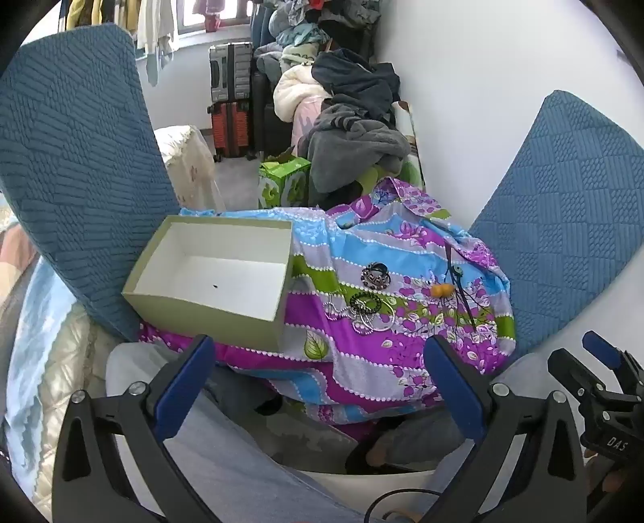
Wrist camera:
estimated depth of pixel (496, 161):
50.5 cm.
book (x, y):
Not in the image.
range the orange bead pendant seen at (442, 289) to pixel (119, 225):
59.6 cm.
